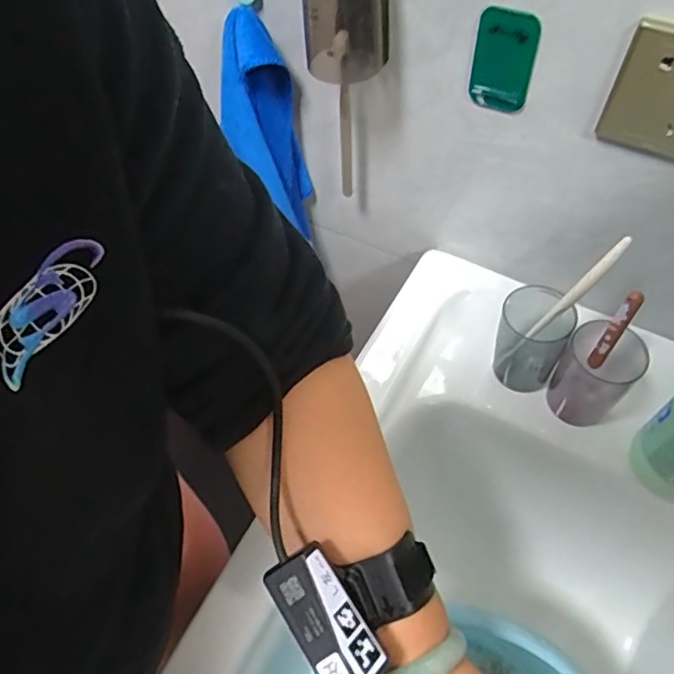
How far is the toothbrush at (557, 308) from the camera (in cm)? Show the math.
Edges: (499, 364), (631, 237)
True size across the view: about 16.2 cm
Size in the image = sqrt((631 - 499)^2 + (364 - 237)^2) = 183 px
Focal length: about 560 px
Distance = focal length * true size / size in the image = 560 * 16.2 / 183 = 49.6 cm
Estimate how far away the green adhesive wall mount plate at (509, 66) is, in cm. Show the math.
Edges: (513, 9), (492, 110)
True size across the view: about 8.1 cm
Size in the image = sqrt((513 - 492)^2 + (110 - 9)^2) = 103 px
Distance = focal length * true size / size in the image = 560 * 8.1 / 103 = 44.0 cm
